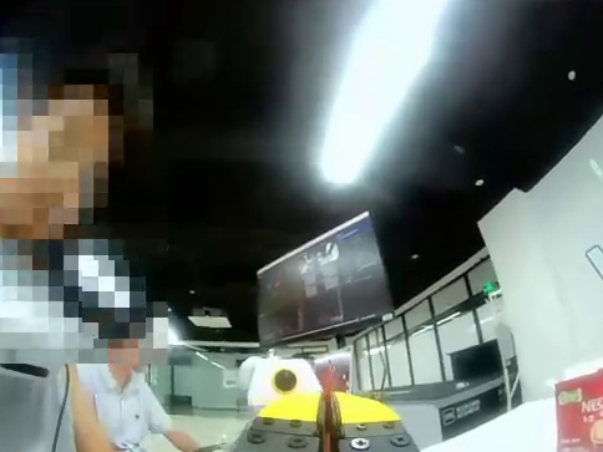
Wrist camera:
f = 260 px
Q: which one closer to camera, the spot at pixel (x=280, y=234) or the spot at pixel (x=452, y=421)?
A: The spot at pixel (x=452, y=421)
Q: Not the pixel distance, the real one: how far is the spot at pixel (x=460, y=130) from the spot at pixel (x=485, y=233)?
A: 1.39 m
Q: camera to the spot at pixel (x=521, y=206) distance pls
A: 2.07 m
